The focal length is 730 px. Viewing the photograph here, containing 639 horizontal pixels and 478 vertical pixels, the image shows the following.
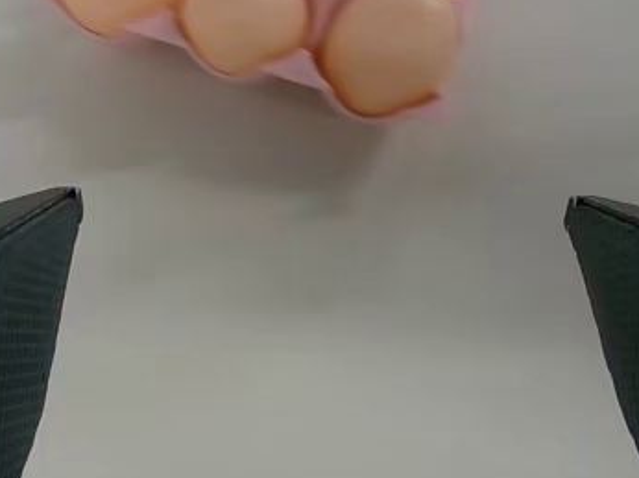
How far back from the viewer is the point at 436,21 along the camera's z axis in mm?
217

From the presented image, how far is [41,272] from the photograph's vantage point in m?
0.085

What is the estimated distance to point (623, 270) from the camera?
9.2 centimetres

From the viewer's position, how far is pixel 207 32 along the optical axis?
216mm

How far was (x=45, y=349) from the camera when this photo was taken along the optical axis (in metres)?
0.089

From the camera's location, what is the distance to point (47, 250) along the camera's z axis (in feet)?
0.283

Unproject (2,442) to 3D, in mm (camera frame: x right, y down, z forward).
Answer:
(-32, 21, 74)

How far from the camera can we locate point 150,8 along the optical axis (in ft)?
0.727

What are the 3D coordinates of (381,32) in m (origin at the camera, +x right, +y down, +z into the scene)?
(0.018, -0.061, 0.213)

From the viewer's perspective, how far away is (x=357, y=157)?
0.225 m

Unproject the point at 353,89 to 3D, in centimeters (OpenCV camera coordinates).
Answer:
(1.0, -4.5, 21.6)

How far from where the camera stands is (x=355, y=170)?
222mm
